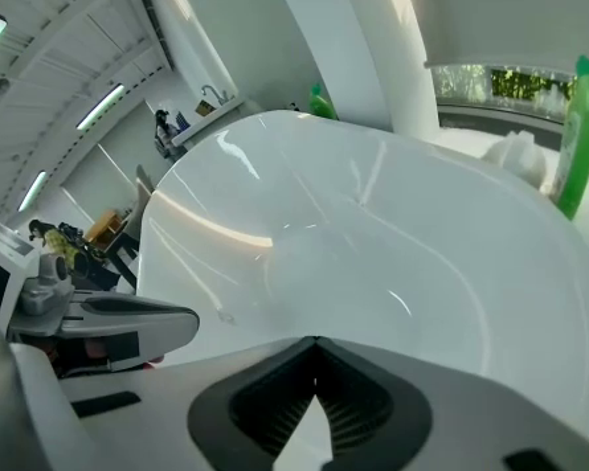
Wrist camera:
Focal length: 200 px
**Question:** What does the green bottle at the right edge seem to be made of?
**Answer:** Plastic

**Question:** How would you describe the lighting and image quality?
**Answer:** Brightly lit, slightly soft, with wide-angle distortion

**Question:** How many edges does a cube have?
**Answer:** Twelve

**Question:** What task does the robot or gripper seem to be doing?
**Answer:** It seems to be cleaning or getting ready to clean a white basin.

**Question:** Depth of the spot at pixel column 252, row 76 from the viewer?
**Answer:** 44.5 inches

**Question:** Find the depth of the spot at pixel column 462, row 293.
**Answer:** 10.7 inches

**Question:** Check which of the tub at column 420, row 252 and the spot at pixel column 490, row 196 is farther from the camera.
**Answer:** The tub at column 420, row 252

